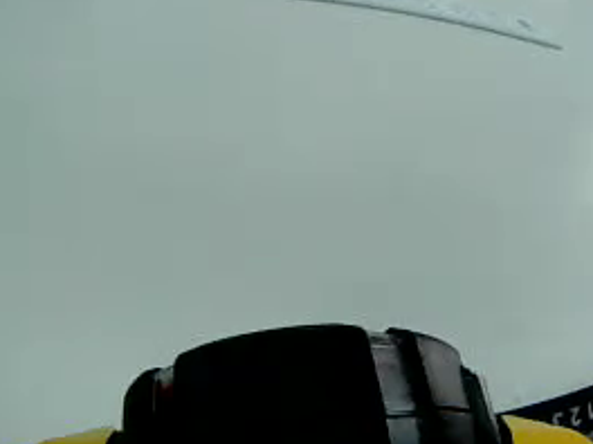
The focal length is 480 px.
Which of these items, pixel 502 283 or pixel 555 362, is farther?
pixel 502 283

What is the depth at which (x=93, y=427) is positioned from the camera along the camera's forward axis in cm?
13.3

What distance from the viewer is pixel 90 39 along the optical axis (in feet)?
0.87

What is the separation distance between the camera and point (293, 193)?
0.21 m

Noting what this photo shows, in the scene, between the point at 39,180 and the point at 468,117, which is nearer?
the point at 39,180

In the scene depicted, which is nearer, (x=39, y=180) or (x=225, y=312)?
(x=225, y=312)

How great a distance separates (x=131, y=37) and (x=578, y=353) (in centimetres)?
30.1

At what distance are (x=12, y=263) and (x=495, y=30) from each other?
1.313 ft

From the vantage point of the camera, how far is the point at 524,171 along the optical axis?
0.25 meters

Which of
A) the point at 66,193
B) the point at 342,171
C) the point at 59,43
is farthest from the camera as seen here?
the point at 59,43

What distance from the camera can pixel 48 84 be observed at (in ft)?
0.76

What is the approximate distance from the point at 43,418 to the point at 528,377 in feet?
0.58

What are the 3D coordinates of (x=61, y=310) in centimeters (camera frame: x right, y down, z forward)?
(-8.5, 3.3, 15.6)

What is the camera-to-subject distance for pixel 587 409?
0.500 ft

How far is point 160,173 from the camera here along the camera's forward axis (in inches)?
8.04

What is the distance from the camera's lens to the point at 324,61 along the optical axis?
28.3cm

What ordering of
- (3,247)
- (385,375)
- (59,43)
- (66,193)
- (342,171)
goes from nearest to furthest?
(385,375) < (3,247) < (66,193) < (342,171) < (59,43)

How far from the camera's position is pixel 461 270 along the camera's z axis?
0.20 m

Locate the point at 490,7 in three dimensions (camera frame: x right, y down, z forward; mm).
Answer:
(190, -211, 408)

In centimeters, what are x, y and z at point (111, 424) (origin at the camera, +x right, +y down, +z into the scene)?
(-6.0, 6.5, 13.5)

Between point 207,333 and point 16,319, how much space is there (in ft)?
0.23

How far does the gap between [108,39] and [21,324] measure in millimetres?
192

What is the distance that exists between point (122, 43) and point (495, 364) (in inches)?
10.46
